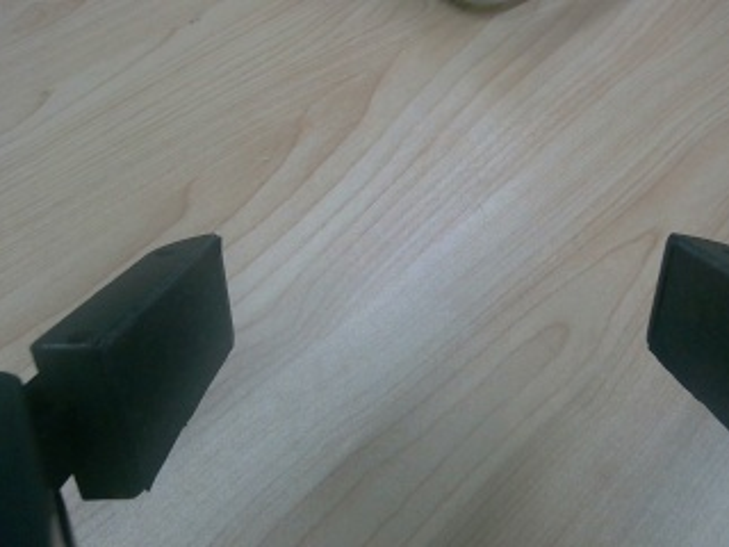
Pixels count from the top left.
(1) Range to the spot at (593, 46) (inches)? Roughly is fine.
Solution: 8in
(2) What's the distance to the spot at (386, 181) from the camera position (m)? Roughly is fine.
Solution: 0.18m
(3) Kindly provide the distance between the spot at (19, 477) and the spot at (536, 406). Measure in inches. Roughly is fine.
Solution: 4in
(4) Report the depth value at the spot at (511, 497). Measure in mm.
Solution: 118mm
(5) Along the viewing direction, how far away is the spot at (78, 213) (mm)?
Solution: 188mm
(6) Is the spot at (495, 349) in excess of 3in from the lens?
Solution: yes
